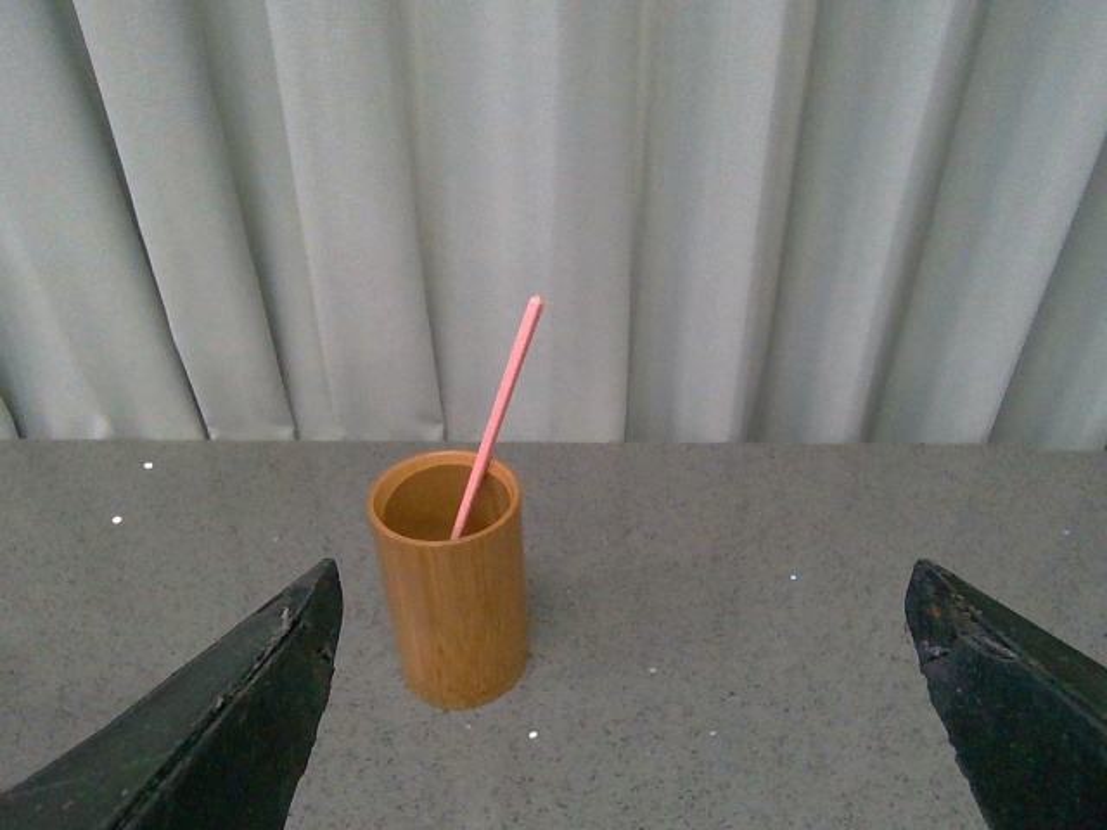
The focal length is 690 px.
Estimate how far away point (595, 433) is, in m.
0.648
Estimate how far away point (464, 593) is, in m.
0.354
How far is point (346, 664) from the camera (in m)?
0.429
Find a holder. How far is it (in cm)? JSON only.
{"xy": [450, 580], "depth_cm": 34.6}
